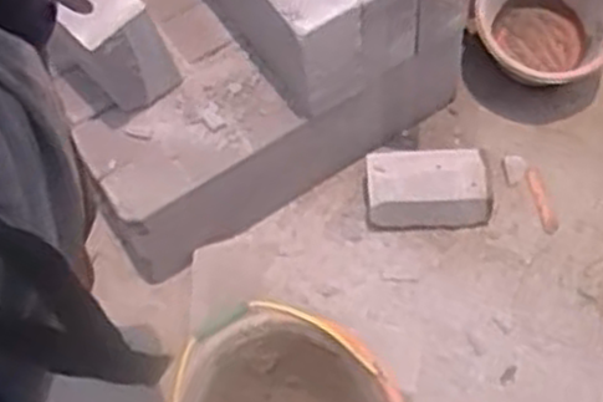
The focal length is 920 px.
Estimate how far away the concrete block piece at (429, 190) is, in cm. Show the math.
Endpoints: (365, 191), (491, 188)
True size ≈ 20.3 cm
Apparent size = √((491 − 365)² + (191 − 188)²) = 126 px
Distance from the camera = focal length × true size ÷ apparent size = 920 × 20.3 ÷ 126 = 148.2 cm
